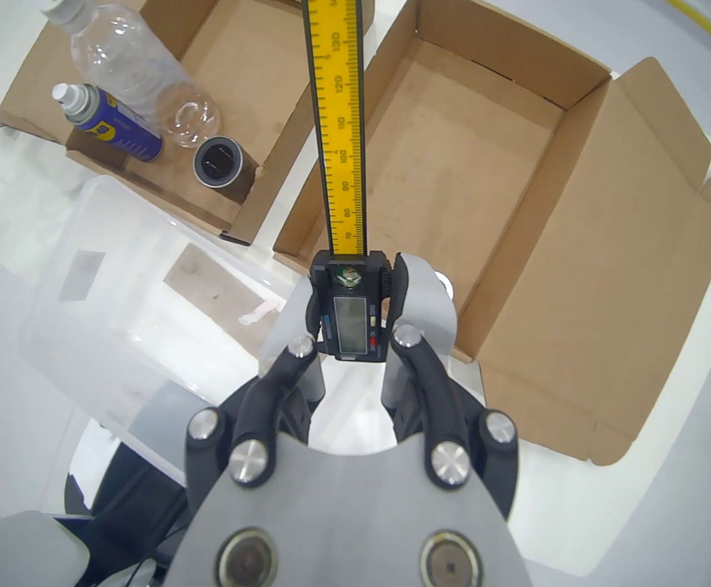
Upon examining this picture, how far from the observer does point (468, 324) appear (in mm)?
276

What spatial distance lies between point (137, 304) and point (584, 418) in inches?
21.35

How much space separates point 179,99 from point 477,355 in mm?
374

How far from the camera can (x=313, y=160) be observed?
31.1 cm

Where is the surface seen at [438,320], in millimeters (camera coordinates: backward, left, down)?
(-95, -30, 13)

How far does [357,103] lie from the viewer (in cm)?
8.5

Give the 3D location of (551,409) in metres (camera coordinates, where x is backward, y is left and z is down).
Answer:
(-0.262, -0.201, 0.130)

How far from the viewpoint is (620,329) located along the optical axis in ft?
0.906

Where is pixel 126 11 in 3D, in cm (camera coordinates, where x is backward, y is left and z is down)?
(-17.6, 17.6, -20.9)

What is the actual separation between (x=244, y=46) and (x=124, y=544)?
1.103m

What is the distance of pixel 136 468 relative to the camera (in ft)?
2.363

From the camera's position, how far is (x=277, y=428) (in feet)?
0.217

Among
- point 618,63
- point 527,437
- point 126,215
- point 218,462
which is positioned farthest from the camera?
point 618,63

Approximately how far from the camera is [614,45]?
0.307 metres

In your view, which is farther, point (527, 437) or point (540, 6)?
point (540, 6)

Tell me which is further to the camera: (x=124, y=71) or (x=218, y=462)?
(x=124, y=71)

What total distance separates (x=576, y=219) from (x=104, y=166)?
0.489 meters

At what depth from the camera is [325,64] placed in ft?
0.258

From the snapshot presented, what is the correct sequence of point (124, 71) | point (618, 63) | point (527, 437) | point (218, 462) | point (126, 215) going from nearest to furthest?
point (218, 462), point (124, 71), point (527, 437), point (126, 215), point (618, 63)

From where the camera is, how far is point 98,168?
0.253 meters

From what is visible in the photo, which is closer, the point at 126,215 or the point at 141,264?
the point at 126,215

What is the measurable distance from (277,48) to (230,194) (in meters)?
0.205

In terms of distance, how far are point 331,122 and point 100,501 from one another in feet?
3.824
